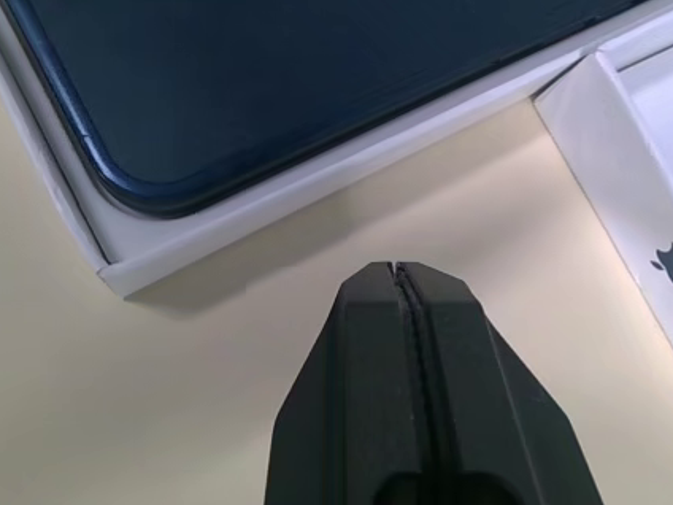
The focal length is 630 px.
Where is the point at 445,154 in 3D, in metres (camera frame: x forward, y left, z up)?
(0.138, -0.024, 0.022)

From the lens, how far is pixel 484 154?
0.457 feet

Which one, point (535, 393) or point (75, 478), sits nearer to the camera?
point (535, 393)

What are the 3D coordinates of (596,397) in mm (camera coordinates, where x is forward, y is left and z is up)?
(130, -54, -30)

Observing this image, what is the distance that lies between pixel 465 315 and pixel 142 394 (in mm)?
68

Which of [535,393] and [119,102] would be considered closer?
[535,393]

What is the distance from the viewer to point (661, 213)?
127mm

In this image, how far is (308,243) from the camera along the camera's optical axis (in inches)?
5.02

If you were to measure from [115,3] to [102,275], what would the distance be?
5.1cm

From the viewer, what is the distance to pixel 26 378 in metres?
0.113

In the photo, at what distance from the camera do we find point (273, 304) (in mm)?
124

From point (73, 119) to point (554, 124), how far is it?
10.2 centimetres

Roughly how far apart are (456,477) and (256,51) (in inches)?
3.54

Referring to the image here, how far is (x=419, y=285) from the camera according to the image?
0.276ft

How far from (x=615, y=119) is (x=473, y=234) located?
37mm

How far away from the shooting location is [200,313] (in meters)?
0.121

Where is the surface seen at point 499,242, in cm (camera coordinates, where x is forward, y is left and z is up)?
(13.5, -3.5, 0.2)

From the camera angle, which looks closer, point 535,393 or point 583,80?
point 535,393

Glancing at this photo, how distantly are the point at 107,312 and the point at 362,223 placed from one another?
53mm

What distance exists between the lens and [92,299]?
0.118 metres

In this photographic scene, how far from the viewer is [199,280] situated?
12.2 centimetres
